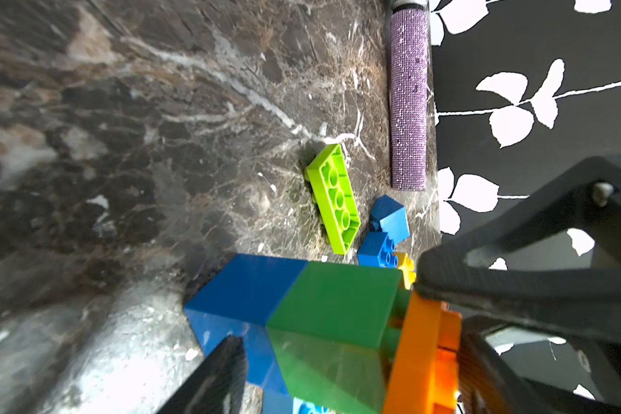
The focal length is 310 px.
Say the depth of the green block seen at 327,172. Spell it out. Eight inches
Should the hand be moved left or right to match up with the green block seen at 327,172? Left
